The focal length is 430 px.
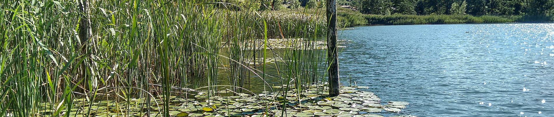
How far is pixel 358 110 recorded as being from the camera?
4.01 meters

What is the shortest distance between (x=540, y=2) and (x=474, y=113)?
192ft

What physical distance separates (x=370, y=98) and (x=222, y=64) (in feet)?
5.41

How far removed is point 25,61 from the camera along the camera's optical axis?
2.25 meters

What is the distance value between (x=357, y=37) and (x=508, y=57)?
452 inches

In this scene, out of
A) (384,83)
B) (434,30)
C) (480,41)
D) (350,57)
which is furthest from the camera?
(434,30)

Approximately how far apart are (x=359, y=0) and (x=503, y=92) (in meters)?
70.5

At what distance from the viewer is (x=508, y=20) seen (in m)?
49.8

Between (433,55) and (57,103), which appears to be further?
(433,55)

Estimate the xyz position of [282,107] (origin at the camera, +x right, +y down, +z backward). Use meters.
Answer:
(0.05, 0.46, -4.08)

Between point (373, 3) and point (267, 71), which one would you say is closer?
point (267, 71)

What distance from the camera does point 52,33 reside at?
3377 millimetres

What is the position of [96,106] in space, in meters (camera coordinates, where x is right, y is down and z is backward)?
(-1.66, 0.44, -4.00)

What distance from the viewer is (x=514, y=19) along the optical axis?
5094 centimetres

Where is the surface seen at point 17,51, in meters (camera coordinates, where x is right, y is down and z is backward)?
(-1.46, -0.04, -2.43)

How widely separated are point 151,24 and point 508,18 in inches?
2199

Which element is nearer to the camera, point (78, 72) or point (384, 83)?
point (78, 72)

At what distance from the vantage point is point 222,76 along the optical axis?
6.62 meters

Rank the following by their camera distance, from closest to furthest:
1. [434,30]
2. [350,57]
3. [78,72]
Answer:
[78,72] → [350,57] → [434,30]

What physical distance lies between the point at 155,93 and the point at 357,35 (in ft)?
64.8

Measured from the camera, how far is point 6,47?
221 centimetres

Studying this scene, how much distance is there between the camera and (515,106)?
4.59 metres

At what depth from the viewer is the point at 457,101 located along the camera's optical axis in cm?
483
